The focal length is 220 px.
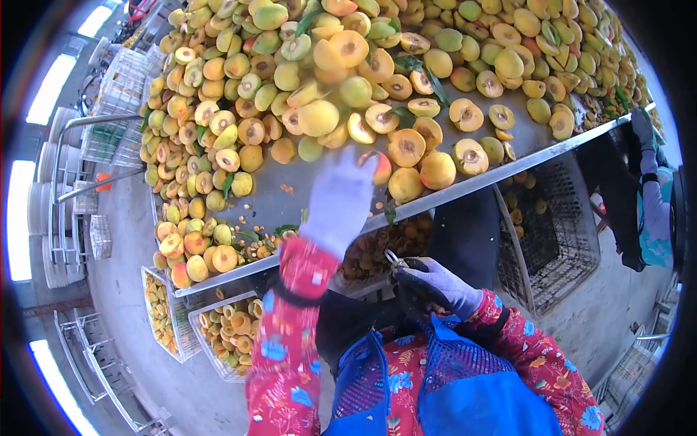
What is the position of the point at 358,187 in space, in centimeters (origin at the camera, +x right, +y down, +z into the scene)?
(1.3, -4.1, 27.1)

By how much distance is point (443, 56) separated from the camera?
0.325m

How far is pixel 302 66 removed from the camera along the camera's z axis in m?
0.339

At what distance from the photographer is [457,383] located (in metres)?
0.169

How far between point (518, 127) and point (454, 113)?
0.533 ft

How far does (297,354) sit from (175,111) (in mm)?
591

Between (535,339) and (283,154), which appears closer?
(535,339)

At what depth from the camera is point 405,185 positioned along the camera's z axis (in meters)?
0.369

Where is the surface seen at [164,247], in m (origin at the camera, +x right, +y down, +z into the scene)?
(-0.476, 0.067, 0.430)

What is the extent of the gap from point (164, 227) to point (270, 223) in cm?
32.6

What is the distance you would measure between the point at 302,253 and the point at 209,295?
109.8 centimetres

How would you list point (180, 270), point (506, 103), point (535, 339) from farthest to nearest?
1. point (180, 270)
2. point (506, 103)
3. point (535, 339)

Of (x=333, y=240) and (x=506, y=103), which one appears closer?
(x=333, y=240)

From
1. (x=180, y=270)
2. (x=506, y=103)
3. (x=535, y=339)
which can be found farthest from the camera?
(x=180, y=270)

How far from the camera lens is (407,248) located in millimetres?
588

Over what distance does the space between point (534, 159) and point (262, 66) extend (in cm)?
57.1

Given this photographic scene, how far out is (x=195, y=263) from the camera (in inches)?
17.53

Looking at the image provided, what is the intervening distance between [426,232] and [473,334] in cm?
33.5

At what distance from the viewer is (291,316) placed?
0.247 m

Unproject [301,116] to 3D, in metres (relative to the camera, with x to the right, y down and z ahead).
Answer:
(-0.082, -0.189, 0.364)

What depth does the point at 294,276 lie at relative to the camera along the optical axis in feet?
0.823

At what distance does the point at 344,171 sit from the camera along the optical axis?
0.282 metres

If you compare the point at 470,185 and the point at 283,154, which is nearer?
the point at 470,185
